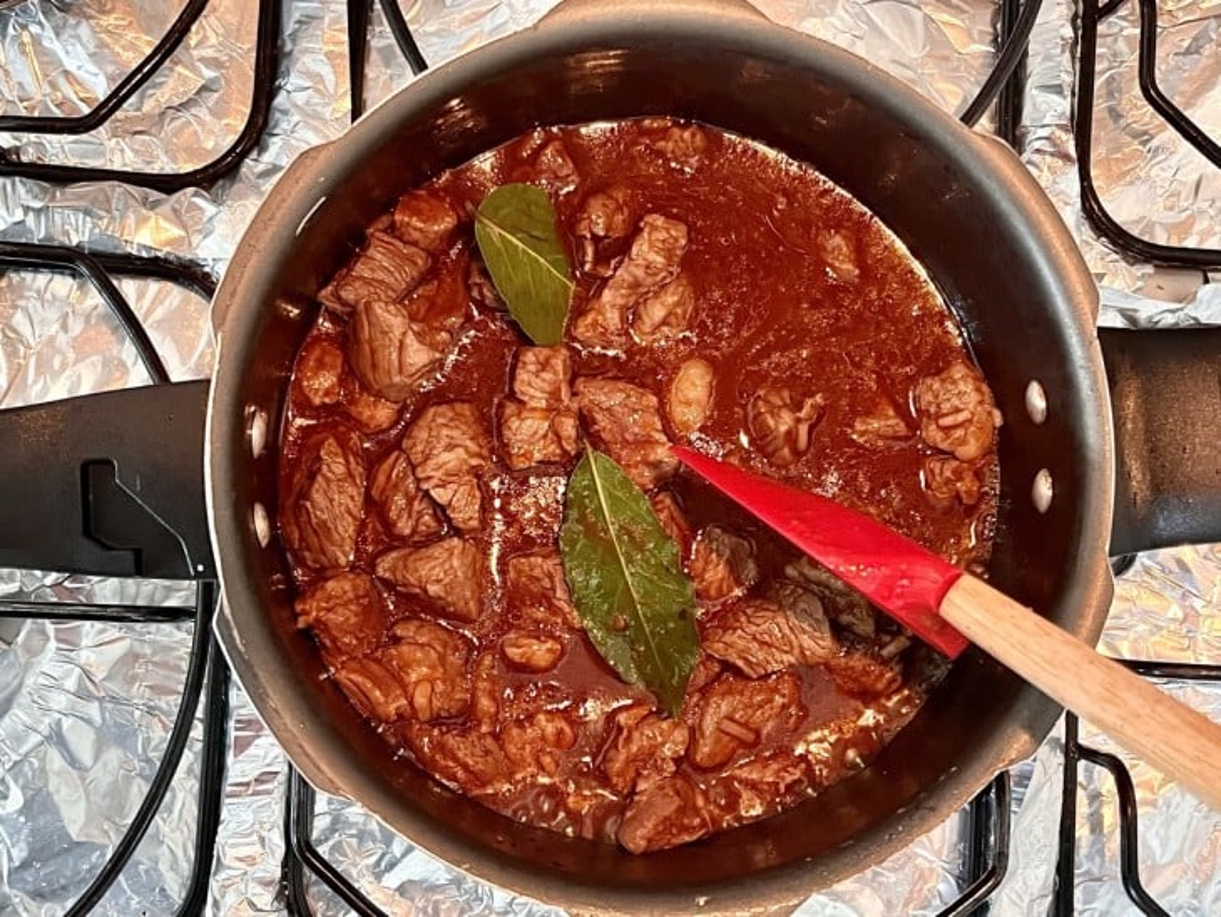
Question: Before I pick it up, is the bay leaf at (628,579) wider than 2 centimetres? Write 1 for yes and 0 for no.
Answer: 1

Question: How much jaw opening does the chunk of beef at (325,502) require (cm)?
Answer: 2.1 centimetres

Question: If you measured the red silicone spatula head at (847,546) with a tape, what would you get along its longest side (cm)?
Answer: 9.1 centimetres

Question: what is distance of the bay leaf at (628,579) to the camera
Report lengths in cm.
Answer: 44.9 centimetres

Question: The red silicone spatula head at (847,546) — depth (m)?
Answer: 0.417 metres

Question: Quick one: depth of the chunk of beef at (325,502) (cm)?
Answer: 44.6 centimetres

